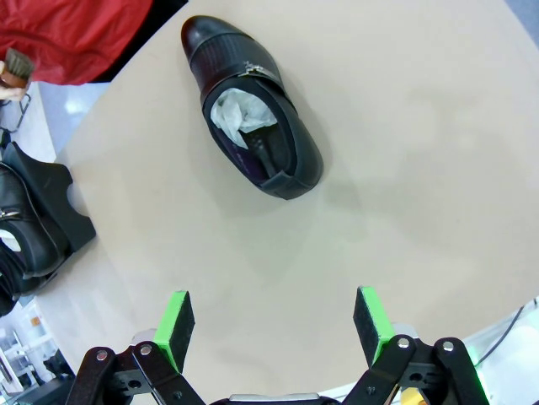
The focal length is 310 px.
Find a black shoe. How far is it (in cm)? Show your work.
Location: (220, 72)
Edge pixels: (208, 125), (283, 87)
Size in the image = √((283 − 208)² + (125 − 87)²) = 84 px
True size ≈ 8.6 cm
Distance = focal length × true size / size in the image = 310 × 8.6 / 84 = 31.7 cm
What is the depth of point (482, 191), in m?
0.284
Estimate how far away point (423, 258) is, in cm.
32.1
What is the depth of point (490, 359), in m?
0.384
